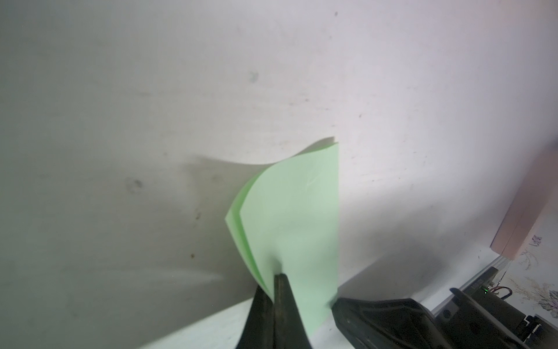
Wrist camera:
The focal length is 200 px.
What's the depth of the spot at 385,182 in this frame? It's 0.111 m away.
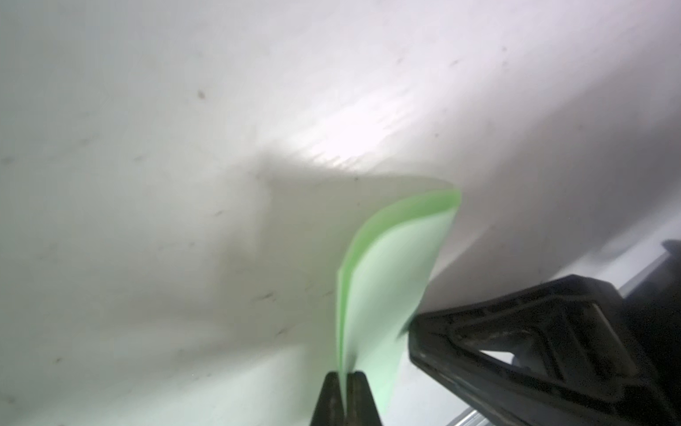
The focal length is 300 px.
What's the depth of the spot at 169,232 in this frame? It's 0.065 m away.
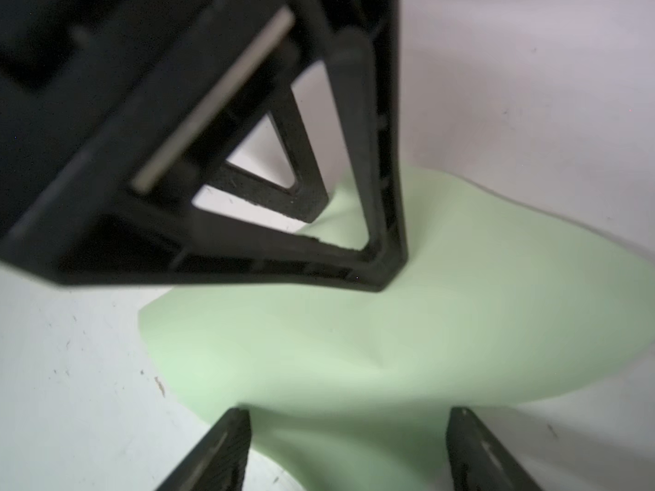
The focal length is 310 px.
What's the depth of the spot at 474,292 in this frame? It's 0.104 m away.
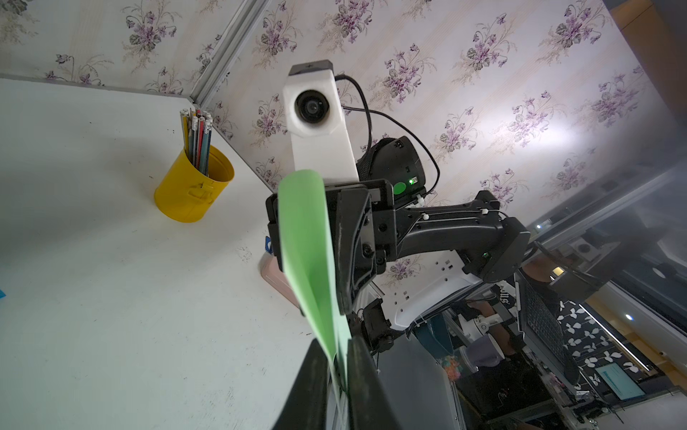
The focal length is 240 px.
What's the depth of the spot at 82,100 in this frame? It's 0.453 m away.
